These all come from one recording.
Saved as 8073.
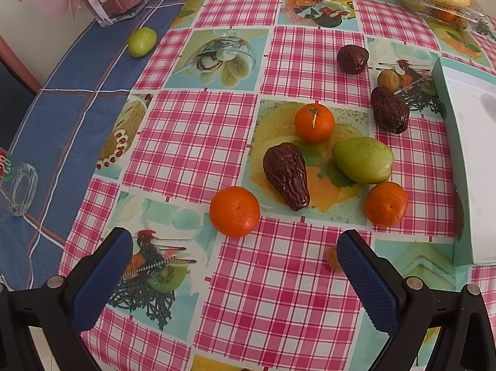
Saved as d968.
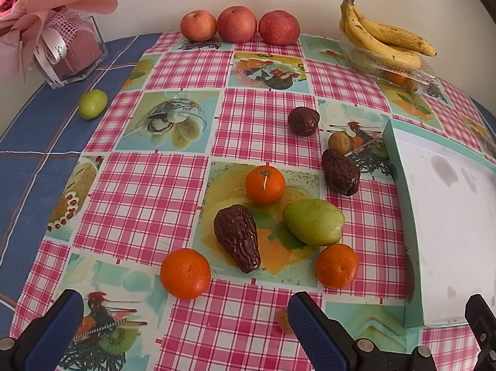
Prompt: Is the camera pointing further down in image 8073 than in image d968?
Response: Yes.

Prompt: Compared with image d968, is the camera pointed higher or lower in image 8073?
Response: Lower.

